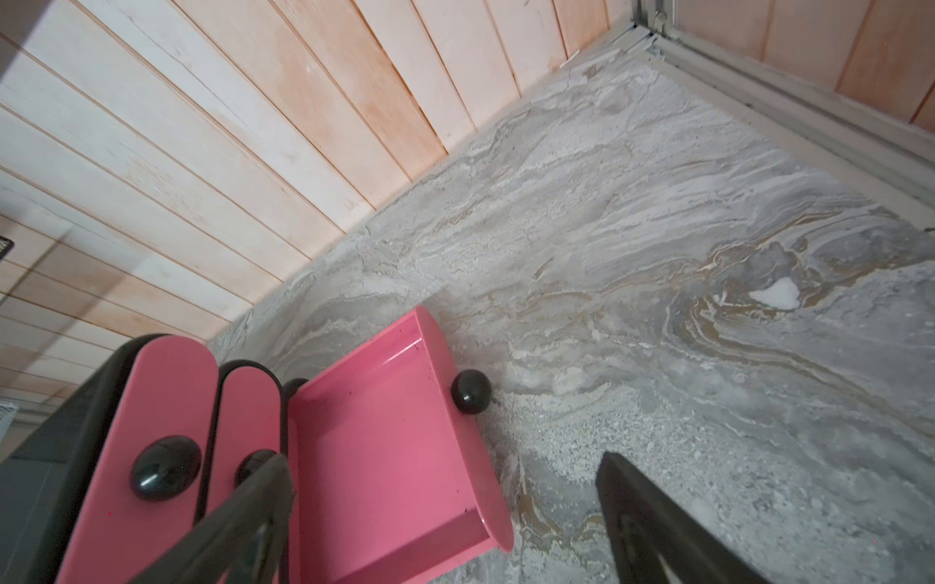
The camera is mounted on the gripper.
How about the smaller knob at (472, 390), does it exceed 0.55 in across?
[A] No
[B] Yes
[B]
